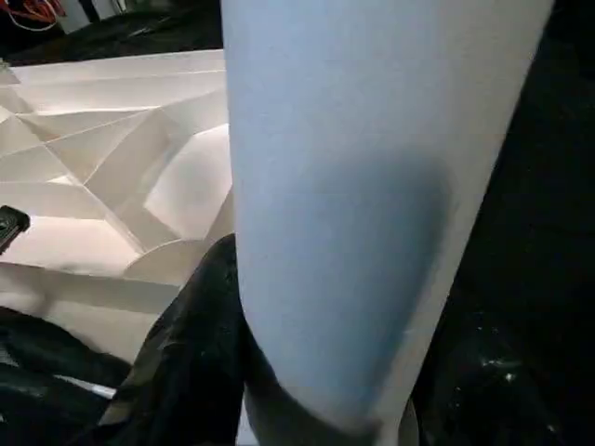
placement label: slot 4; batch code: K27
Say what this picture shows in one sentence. A close-up of a pale, smooth cylinder in front of an off-white ribbed panel, with glossy black shapes around it.
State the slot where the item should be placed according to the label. The item should be placed in slot 4.
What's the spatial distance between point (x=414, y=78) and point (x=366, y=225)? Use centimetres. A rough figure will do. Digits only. 2
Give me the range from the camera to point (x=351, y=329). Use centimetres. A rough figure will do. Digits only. 6
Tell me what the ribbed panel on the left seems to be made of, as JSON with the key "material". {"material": "plastic"}
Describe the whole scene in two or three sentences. A smooth, pale cylindrical object fills the middle of the view, with a soft shadow across its lower part. To its left is an off-white panel with raised ribs that cross at angles. Dark, shiny black shapes sit along the bottom, and the right side is mostly dark.
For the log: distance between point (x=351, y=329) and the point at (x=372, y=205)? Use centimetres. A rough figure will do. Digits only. 2
